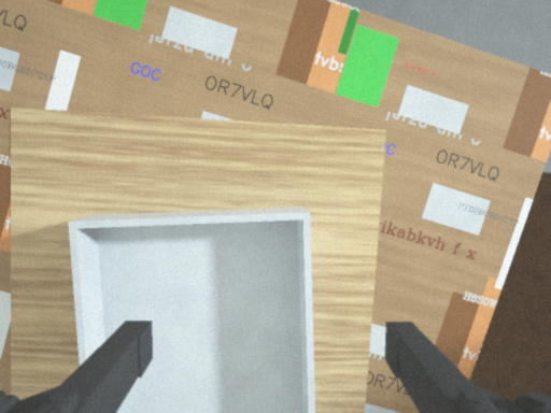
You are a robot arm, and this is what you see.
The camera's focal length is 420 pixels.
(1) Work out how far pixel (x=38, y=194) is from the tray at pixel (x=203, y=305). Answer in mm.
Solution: 154 millimeters.
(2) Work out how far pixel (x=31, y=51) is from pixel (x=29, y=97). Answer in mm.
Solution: 34 millimeters.
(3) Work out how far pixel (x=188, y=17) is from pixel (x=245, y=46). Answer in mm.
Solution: 48 millimeters.
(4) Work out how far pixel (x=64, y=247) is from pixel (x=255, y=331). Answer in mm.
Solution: 164 millimeters.
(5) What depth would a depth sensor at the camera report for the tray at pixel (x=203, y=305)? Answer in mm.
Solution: 337 millimeters.
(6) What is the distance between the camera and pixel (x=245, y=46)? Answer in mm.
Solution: 325 millimeters.
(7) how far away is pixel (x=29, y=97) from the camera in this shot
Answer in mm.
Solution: 320 millimeters.
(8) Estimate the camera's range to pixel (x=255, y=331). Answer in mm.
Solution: 341 millimeters.
